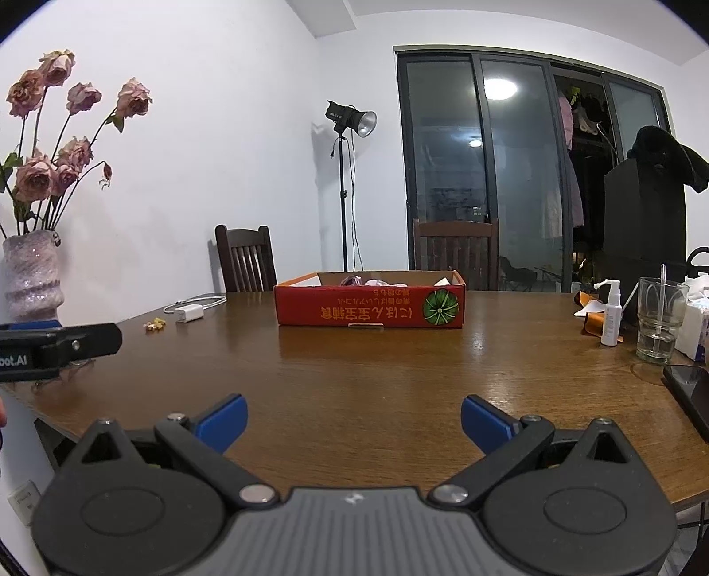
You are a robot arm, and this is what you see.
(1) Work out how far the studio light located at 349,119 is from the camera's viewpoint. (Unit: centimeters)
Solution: Maybe 173.8 cm.
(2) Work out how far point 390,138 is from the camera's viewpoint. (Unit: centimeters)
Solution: Maybe 197.9 cm.
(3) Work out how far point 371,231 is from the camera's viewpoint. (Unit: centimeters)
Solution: Maybe 216.4 cm.
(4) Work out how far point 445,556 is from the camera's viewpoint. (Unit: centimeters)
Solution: Maybe 4.0 cm.
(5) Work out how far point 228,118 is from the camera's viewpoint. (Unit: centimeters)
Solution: Maybe 108.9 cm.
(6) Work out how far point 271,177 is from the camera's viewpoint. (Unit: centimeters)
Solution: Maybe 150.9 cm.
